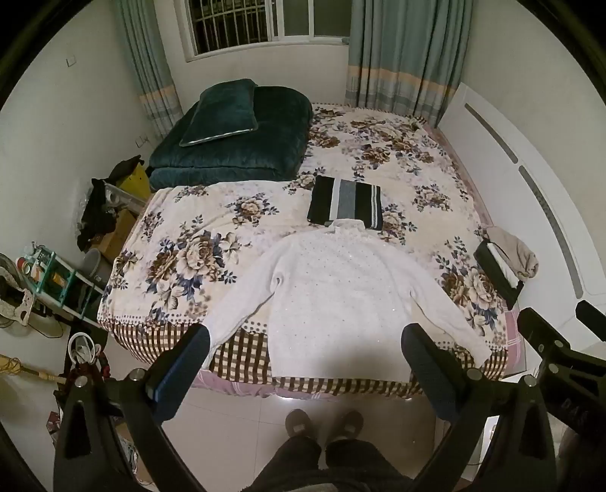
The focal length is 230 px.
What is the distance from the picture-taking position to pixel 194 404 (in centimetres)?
92.3

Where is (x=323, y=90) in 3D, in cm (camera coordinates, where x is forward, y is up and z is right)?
(149.7, 131.5, 14.0)

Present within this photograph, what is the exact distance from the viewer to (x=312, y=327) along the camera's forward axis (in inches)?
26.63

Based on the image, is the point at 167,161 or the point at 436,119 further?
the point at 436,119

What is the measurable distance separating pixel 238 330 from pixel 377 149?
110.8 cm

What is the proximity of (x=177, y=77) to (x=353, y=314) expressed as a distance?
2212 millimetres

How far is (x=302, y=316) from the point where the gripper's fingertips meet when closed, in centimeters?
58.2

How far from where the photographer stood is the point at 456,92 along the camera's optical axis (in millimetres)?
1119

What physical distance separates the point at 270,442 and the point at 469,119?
2.21 metres

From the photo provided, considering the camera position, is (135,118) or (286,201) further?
(135,118)

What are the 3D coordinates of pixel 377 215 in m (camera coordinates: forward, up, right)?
(0.875, 0.160, 0.283)

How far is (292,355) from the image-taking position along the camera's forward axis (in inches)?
24.93

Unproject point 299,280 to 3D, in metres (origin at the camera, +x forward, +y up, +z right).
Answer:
(0.756, -0.079, -0.022)

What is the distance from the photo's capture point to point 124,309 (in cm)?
69.8

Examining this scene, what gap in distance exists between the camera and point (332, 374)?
608mm

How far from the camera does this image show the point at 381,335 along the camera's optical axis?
2.155 ft

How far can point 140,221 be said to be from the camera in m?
0.92

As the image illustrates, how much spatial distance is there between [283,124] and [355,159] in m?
0.40

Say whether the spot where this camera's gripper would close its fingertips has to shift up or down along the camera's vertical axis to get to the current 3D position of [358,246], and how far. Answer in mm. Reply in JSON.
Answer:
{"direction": "up", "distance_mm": 70}

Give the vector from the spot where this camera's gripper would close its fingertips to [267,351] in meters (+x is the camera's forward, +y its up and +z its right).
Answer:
(0.513, -0.249, -0.113)

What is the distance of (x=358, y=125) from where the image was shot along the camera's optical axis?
49.52 inches

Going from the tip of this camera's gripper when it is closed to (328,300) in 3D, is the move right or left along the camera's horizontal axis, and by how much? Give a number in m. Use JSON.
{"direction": "right", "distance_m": 0.070}

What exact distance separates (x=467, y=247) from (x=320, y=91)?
1.56 m

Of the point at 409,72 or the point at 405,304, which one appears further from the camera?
the point at 409,72

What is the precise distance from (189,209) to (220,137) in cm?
36.7

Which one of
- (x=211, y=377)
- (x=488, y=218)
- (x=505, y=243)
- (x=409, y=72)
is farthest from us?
(x=409, y=72)

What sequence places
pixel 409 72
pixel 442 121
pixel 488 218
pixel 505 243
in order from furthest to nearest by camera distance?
pixel 442 121, pixel 409 72, pixel 488 218, pixel 505 243
